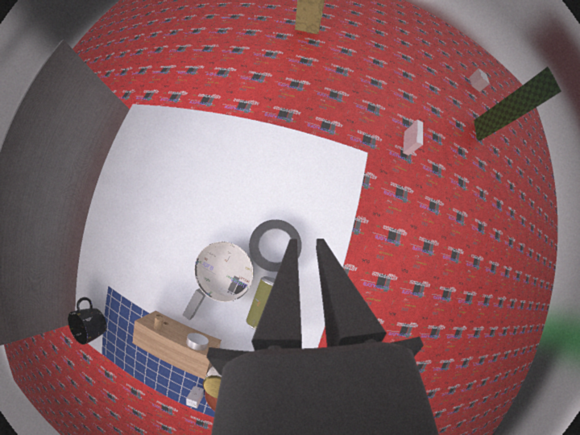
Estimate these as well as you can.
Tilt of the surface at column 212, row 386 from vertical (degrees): 90 degrees
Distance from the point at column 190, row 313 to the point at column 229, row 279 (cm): 12.7 cm
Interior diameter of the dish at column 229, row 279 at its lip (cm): 13.2 cm
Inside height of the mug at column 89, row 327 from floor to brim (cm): 9.5 cm
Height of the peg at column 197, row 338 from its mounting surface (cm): 1.6 cm
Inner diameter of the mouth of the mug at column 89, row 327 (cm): 9.7 cm
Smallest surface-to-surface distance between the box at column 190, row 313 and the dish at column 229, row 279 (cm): 0.8 cm
